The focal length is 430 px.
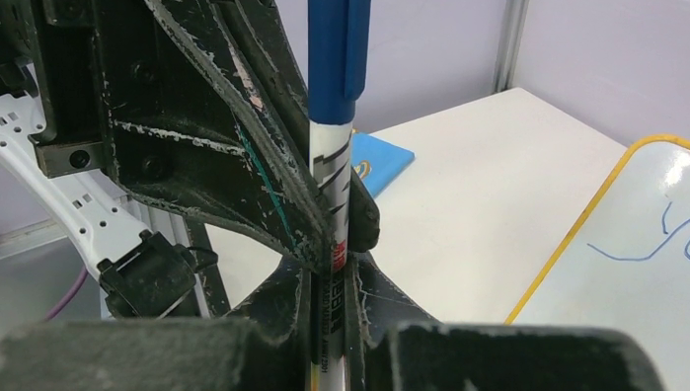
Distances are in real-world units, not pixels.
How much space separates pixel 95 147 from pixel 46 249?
63.9cm

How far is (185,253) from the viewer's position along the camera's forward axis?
0.45m

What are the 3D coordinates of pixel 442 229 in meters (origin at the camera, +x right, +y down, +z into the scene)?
(0.140, 0.049, 0.619)

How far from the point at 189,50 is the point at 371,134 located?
71.3 centimetres

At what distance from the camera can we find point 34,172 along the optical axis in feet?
1.28

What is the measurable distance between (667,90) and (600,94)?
11.3 centimetres

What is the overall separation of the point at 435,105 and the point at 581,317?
2.070ft

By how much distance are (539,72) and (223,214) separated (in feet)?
2.94

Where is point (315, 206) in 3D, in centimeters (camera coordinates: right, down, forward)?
(-0.7, 0.3, 10.3)

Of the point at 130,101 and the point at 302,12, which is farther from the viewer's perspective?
the point at 302,12

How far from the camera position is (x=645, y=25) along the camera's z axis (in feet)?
2.16

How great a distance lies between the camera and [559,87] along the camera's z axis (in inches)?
32.83

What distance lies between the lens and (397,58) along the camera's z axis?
817 millimetres

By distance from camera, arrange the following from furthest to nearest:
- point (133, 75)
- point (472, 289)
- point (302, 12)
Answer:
point (302, 12), point (472, 289), point (133, 75)

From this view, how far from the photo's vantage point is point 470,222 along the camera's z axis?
2.056ft

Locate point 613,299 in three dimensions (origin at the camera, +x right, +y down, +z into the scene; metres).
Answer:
(0.225, 0.087, 0.361)

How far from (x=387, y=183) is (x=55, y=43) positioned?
0.60 metres

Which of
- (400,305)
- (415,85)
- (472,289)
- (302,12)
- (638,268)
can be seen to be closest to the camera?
(400,305)

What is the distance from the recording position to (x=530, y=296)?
0.41 metres

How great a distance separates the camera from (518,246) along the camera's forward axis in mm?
587

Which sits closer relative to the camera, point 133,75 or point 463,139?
point 133,75

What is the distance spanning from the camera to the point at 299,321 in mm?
75

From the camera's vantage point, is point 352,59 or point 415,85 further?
point 415,85
